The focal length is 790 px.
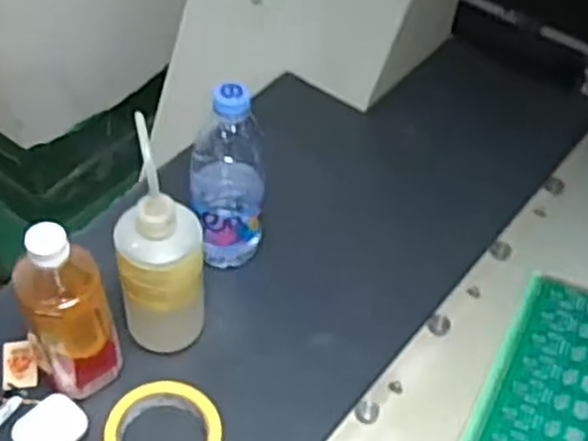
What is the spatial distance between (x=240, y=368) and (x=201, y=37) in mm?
485

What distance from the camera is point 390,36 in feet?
3.180

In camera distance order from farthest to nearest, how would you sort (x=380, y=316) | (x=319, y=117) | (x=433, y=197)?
(x=319, y=117)
(x=433, y=197)
(x=380, y=316)

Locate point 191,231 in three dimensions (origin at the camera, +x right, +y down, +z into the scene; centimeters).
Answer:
(-8.5, 1.0, 64.8)

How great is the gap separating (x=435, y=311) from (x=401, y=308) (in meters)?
0.037

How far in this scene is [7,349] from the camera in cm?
69.9

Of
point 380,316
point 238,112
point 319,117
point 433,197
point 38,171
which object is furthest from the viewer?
point 38,171

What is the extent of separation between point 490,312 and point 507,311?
0.017 metres

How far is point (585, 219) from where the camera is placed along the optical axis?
86.3 cm

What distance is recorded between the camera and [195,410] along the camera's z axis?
0.691 metres

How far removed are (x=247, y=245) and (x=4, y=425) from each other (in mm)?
297

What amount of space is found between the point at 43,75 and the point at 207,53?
0.762m

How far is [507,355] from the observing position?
730 mm

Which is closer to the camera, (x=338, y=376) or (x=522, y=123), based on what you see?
(x=338, y=376)

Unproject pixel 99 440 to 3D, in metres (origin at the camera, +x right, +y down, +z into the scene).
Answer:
(-0.166, 0.187, 0.650)

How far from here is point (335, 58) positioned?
3.293 ft

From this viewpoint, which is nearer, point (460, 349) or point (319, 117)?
point (460, 349)

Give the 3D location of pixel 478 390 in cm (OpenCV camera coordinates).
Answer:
(16.2, 15.1, 70.2)

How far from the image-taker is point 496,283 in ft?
2.594

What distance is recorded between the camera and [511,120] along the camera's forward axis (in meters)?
0.957

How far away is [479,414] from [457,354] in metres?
0.063

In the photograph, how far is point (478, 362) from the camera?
722mm

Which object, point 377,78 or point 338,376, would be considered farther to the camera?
point 377,78
